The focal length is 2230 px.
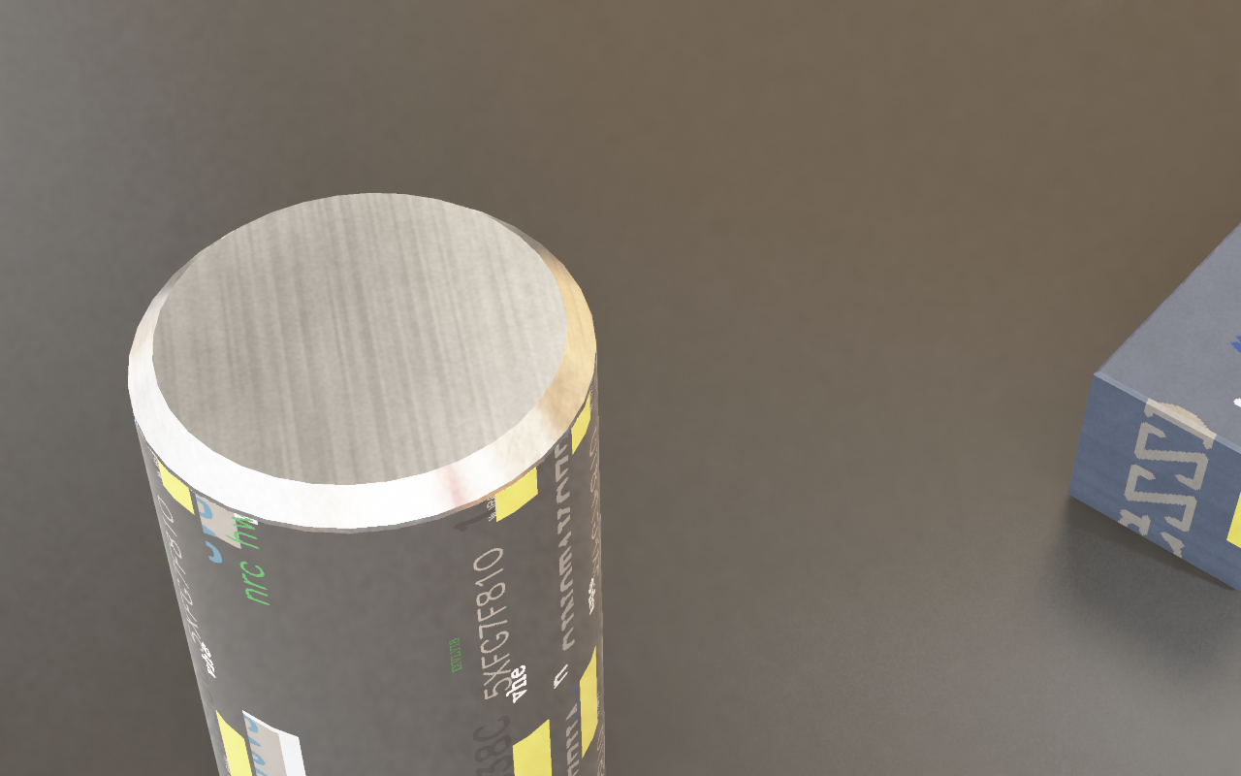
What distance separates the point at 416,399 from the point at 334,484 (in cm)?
1.8

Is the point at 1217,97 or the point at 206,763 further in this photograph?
the point at 1217,97

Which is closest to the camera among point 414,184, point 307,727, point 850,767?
point 307,727

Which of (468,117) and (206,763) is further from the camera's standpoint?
(468,117)

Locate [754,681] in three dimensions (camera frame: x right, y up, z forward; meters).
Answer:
(0.025, -0.055, 0.421)

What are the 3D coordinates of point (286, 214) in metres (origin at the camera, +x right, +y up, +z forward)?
(-0.049, 0.026, 0.330)

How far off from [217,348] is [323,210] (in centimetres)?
3.1

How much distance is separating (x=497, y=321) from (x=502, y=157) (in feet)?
0.712

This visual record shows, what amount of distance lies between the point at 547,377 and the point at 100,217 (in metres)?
0.236

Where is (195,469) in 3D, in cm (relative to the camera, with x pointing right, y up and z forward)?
(-5.7, -1.1, 29.9)

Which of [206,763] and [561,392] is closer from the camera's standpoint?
[561,392]

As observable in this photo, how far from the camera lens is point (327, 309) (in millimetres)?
316

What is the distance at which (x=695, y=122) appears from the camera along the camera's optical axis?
1.754 feet

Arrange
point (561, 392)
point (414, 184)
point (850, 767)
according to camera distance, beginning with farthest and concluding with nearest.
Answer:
point (414, 184)
point (850, 767)
point (561, 392)

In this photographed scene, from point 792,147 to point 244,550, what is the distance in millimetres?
256

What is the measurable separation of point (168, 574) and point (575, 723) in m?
0.120

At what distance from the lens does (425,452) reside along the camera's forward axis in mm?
297

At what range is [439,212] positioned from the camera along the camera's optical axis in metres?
0.330

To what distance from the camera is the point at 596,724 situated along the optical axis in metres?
0.368

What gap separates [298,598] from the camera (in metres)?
0.305

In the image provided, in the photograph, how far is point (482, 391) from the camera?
305mm

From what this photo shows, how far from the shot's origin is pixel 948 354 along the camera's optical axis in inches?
18.91

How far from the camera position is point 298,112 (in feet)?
1.766
